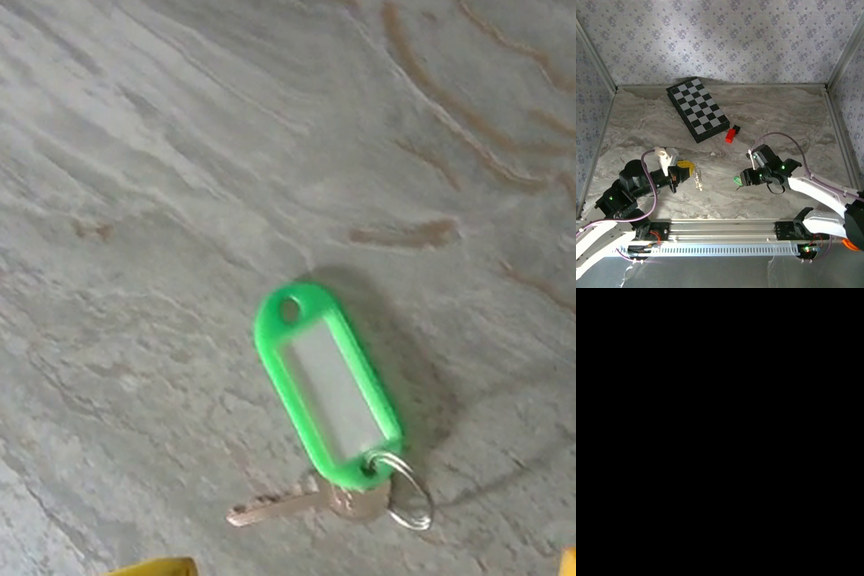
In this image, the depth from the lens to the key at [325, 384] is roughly 156 mm.
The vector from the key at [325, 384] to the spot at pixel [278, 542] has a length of 40 mm.
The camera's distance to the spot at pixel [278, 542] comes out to 162 mm.
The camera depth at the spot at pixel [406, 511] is 149 mm.
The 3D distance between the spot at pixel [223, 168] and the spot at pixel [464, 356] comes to 71 mm.
